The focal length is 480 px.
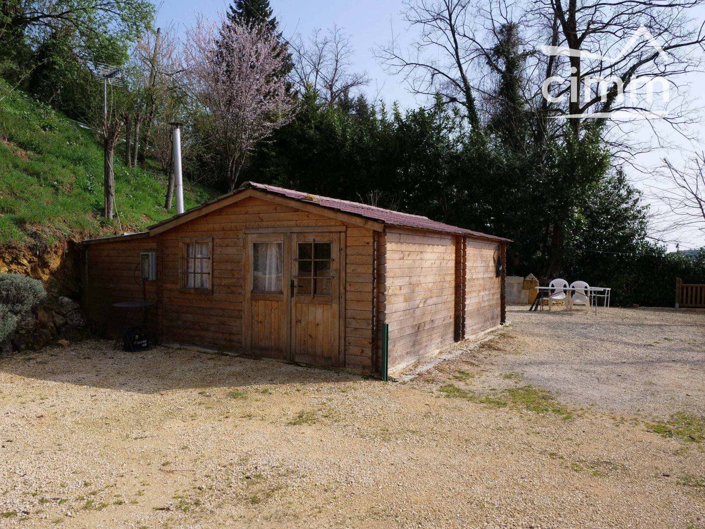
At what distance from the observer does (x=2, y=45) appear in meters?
15.1

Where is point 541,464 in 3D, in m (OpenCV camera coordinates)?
(1.54, 1.63, 3.94)

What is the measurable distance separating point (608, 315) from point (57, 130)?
57.4ft

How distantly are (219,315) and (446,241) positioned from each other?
164 inches

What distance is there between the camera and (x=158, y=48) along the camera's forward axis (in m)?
17.4

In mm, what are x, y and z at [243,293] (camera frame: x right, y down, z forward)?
(-1751, 470, 7758)

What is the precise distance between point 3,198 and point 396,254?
8.39 m

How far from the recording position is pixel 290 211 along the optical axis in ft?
24.0

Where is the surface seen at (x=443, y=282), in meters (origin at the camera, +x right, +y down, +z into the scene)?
(1.62, 0.32, 8.57)

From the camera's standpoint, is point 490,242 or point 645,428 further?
point 490,242

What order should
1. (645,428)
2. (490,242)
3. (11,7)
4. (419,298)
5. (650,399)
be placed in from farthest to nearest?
(11,7), (490,242), (419,298), (650,399), (645,428)

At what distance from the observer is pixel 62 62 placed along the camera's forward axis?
54.2ft

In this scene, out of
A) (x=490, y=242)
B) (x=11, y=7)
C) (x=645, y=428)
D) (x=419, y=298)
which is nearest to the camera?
(x=645, y=428)

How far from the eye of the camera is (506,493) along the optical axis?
11.3 feet

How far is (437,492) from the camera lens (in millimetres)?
3453

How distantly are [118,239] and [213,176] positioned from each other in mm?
13349

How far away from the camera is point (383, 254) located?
6.58 meters

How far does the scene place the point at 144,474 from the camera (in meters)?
3.69

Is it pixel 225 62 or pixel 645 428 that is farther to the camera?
pixel 225 62

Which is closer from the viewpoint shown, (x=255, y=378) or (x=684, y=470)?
(x=684, y=470)

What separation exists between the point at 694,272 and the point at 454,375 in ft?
46.7

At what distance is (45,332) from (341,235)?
5.59m

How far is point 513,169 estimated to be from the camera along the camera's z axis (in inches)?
697
